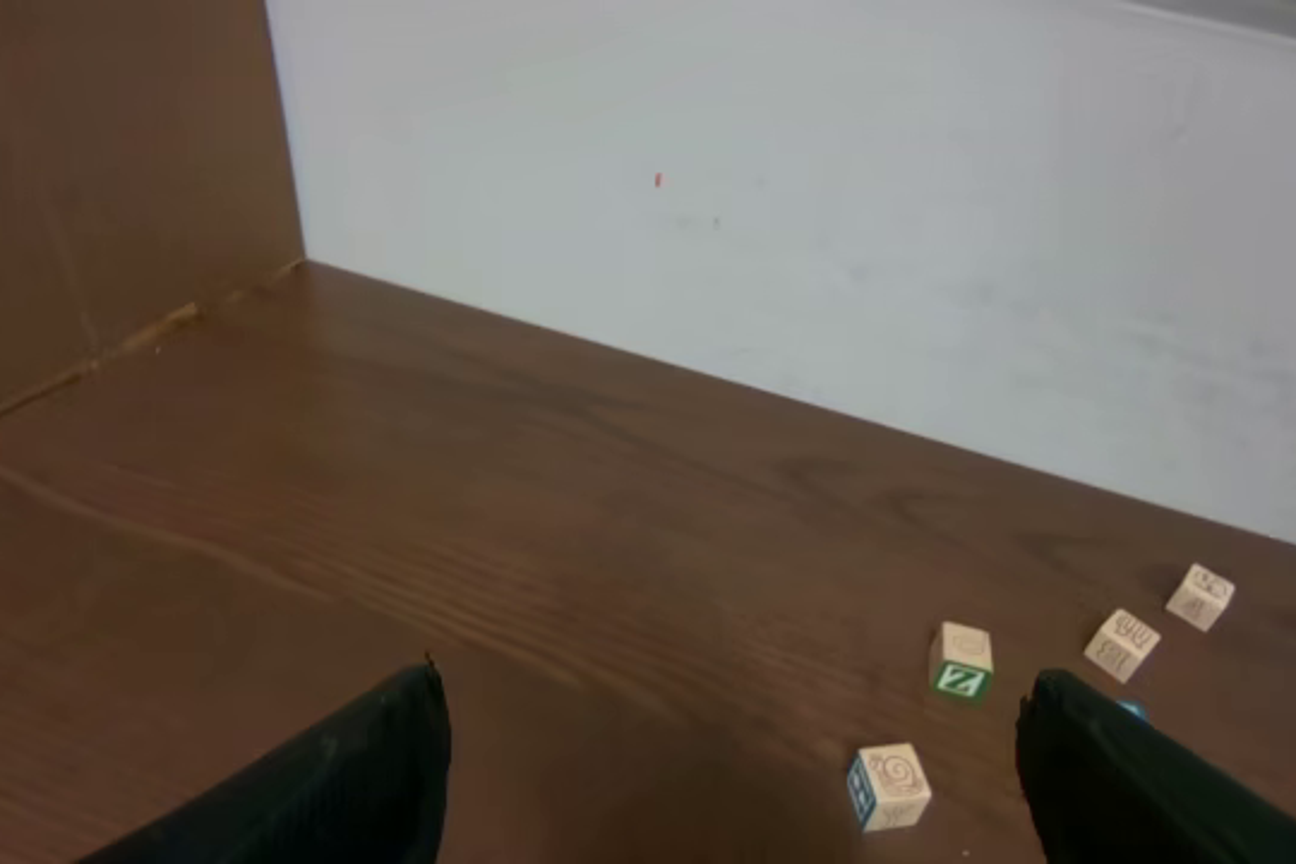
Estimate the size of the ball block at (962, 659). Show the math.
True span ≈ 4.3 cm
Opposite edges: (953, 697), (970, 627)
Span in the image = √((970 − 953)² + (697 − 627)²) = 72 px
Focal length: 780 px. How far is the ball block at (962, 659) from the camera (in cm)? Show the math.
Depth = focal length × true span / span in the image = 780 × 4.3 / 72 = 46.6 cm
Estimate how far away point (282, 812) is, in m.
0.063
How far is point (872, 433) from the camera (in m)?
0.681
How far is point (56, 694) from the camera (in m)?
0.385
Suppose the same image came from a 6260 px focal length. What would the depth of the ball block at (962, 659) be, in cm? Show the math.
Depth = focal length × true span / span in the image = 6260 × 4.3 / 72 = 373.9 cm
